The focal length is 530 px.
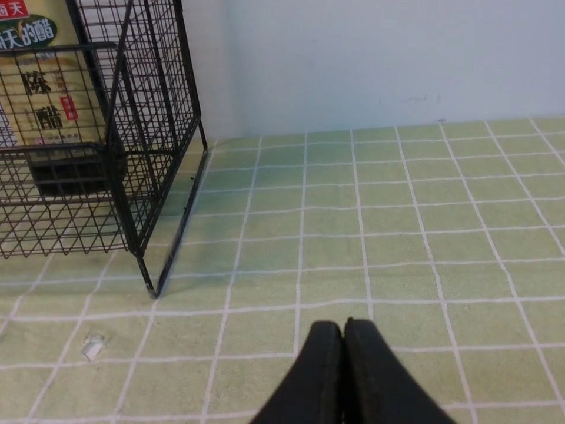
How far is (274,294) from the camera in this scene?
383 mm

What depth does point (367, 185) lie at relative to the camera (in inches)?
19.44

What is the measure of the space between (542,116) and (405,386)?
579 mm

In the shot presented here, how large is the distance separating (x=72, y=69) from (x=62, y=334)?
180 millimetres

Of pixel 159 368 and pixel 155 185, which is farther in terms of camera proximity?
pixel 155 185

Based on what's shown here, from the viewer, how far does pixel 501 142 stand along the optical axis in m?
0.540

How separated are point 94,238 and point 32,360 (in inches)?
5.06

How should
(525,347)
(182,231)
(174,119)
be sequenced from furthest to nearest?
(174,119) > (182,231) > (525,347)

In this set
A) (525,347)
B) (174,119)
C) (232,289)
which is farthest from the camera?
(174,119)

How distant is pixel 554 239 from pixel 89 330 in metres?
0.347

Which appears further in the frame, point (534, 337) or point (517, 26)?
point (517, 26)

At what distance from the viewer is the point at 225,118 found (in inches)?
23.16

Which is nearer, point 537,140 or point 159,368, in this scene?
point 159,368

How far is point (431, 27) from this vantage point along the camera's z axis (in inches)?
20.56

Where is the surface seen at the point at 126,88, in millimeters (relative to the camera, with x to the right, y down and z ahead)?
(-106, -84, 378)

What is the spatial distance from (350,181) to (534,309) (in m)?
0.211

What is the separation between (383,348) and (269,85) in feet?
1.619

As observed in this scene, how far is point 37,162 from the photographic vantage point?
403mm

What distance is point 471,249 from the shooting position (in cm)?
40.2

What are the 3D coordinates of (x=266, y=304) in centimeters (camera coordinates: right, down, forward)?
(-1.1, 6.5, 37.5)

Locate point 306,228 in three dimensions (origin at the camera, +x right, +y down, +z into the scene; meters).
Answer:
(0.020, 0.014, 0.446)

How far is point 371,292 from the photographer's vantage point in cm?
37.4

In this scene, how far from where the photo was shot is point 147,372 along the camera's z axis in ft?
1.106
